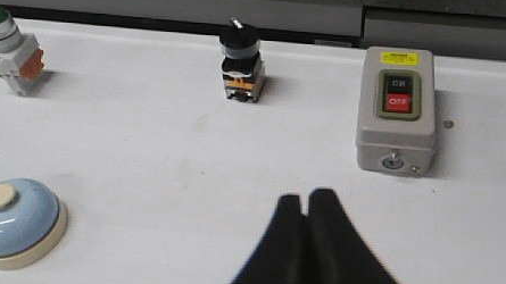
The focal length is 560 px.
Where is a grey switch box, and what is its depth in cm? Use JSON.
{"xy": [395, 128], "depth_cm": 41.1}
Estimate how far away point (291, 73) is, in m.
0.53
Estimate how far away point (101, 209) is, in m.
0.42
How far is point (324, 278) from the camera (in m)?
0.08
